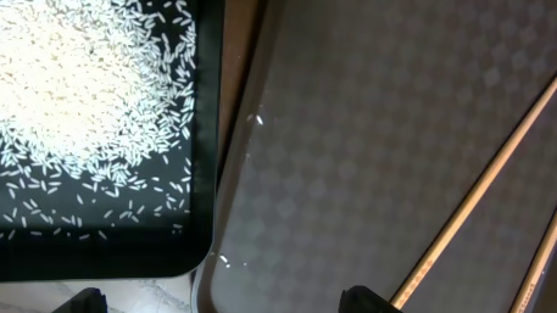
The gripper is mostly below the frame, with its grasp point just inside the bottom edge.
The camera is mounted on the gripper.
Is the gripper to the left of the brown tray at (352, 107) in the image? yep
Along the direction of approach, how far does the black tray at (11, 258) lie ahead of the tips? (in metres) Tell me briefly. 0.112 meters along the approach axis.
left or right to line up w/ the black tray at (11, 258)? Tell me briefly. Left for the black tray at (11, 258).
